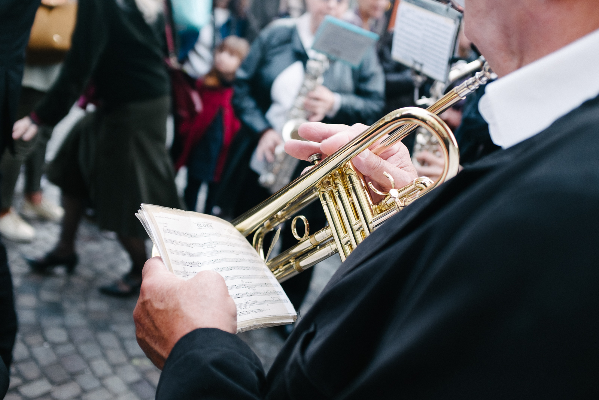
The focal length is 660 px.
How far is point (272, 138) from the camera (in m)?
2.694
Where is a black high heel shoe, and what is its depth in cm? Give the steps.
Location: (52, 262)
Edges: (27, 263), (78, 261)
Size in the image = √((78 - 27)² + (263 - 261)²) = 51 px
True size ≈ 21.1 cm
Distance from the camera = focal length × true size / size in the image = 660 × 21.1 / 51 = 273.1 cm
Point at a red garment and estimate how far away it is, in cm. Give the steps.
Location: (205, 121)
Edges: (214, 181), (220, 86)
Size in the image = √((220 - 214)² + (181 - 86)²) = 95 px
True size ≈ 45.7 cm
Distance from the camera = focal length × true size / size in the image = 660 × 45.7 / 95 = 317.5 cm
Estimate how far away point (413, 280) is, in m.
1.202
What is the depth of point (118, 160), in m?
2.619
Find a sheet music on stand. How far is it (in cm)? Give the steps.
Location: (343, 41)
Edges: (315, 35), (373, 45)
Size in the image = √((373 - 315)² + (45 - 35)²) = 59 px
True size ≈ 22.0 cm
Distance from the camera = focal length × true size / size in the image = 660 × 22.0 / 59 = 246.1 cm
